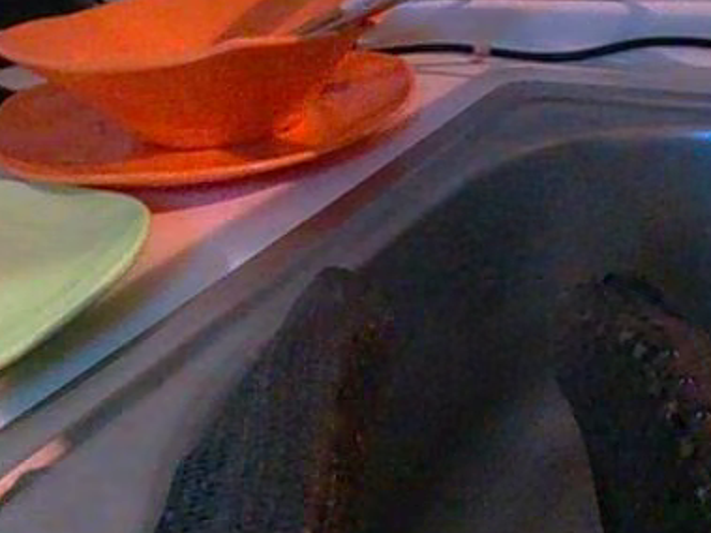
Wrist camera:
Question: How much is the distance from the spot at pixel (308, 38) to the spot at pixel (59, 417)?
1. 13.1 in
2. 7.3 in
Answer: 2.

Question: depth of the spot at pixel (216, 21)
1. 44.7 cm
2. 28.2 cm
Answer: 1.

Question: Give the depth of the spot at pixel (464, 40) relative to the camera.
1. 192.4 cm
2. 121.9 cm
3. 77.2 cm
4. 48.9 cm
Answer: 4.

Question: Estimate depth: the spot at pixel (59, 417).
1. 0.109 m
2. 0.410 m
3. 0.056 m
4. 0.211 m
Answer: 4.

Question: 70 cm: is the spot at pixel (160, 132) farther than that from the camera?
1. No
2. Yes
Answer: 1.

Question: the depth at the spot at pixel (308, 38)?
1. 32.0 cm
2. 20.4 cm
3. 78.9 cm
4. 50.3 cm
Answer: 1.

